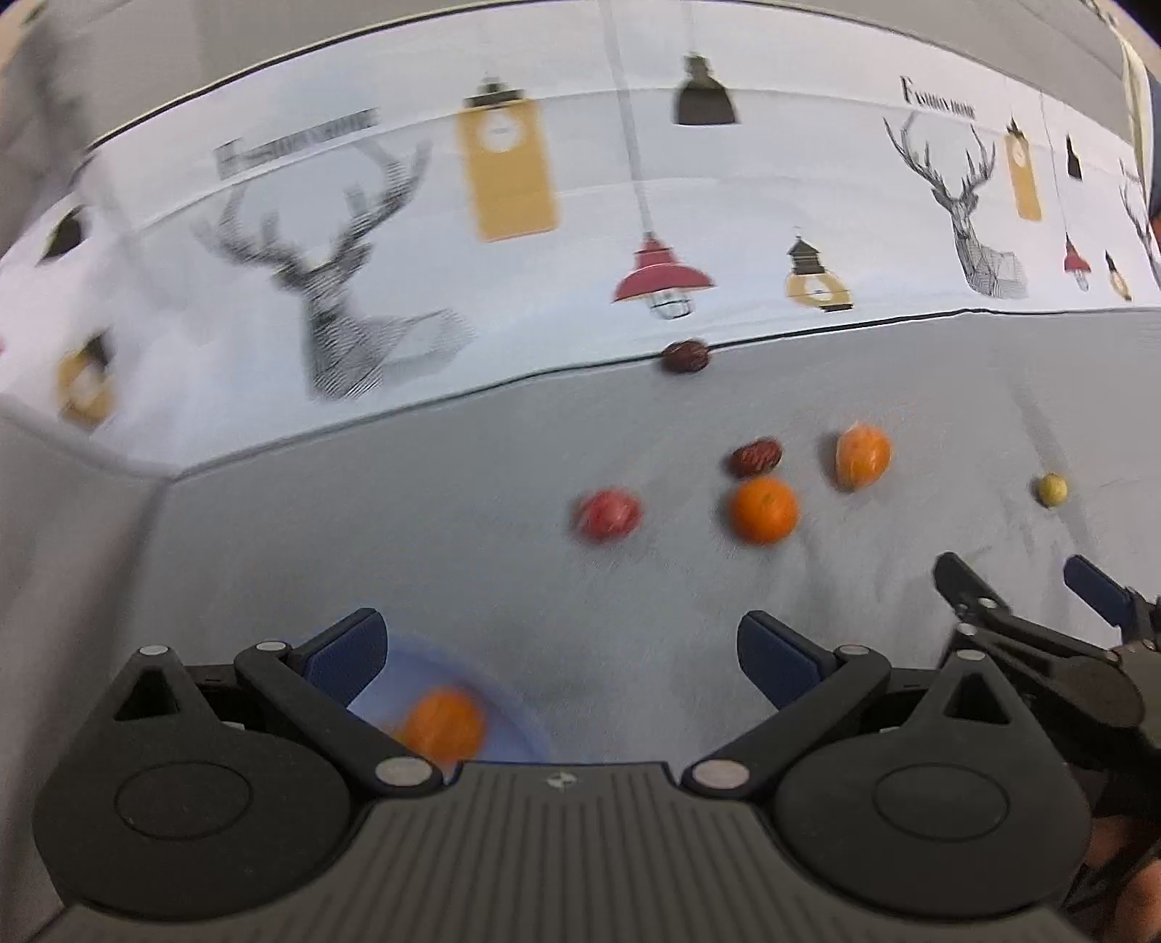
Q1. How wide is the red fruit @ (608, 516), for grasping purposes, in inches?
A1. 1.1 inches

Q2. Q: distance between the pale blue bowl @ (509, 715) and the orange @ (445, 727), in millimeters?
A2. 29 millimeters

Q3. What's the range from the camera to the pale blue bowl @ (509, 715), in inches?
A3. 8.8 inches

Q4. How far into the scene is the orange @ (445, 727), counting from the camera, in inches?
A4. 8.4 inches

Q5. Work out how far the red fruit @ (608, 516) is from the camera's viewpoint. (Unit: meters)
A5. 0.283 meters

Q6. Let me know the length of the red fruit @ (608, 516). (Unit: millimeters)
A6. 41 millimeters

